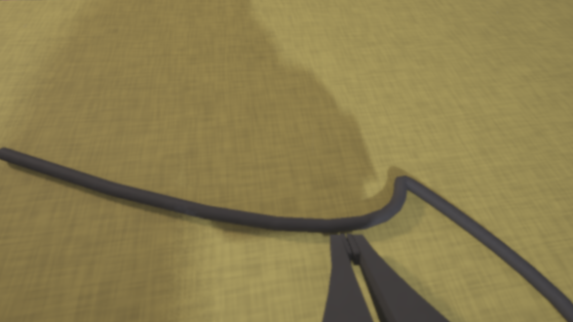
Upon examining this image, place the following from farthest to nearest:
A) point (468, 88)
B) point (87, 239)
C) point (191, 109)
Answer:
1. point (468, 88)
2. point (191, 109)
3. point (87, 239)

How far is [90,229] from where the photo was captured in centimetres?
12.1

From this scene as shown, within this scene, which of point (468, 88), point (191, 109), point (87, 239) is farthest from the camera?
point (468, 88)

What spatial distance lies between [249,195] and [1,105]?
14.9 cm

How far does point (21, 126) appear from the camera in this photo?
149 mm

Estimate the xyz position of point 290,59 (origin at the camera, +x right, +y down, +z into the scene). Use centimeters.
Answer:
(0.3, -7.0, 19.1)

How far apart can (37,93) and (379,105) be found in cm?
20.2

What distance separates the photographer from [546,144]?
0.532 ft

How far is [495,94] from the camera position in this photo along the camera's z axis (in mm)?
183

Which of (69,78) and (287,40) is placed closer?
(69,78)

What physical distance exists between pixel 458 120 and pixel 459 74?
0.152 ft

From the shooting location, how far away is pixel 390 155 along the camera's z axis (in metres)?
0.152

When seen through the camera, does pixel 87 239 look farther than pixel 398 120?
No

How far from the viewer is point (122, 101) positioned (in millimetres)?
162

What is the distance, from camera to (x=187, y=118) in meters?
0.158

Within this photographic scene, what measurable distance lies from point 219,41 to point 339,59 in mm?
86

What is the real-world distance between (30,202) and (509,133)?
0.255 meters

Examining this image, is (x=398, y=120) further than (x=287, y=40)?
No

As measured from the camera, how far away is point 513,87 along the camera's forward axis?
18.8cm

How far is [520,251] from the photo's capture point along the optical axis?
0.126m

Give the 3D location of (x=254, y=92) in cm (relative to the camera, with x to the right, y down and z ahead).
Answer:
(-2.0, -4.2, 17.2)

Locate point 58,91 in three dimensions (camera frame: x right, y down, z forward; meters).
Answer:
(-0.133, -0.040, 0.164)

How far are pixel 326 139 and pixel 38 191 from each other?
5.56 inches
